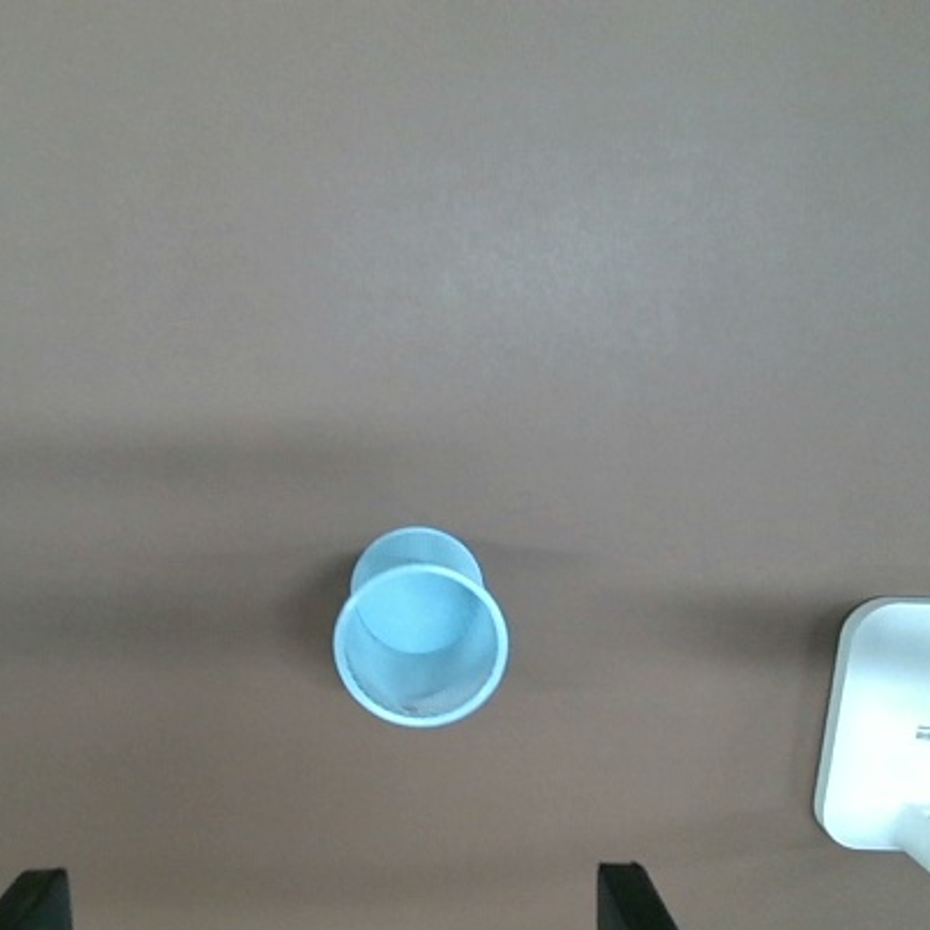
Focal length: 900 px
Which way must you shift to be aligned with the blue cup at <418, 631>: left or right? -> Right.
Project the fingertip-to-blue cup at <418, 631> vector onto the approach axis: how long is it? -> 376 millimeters.
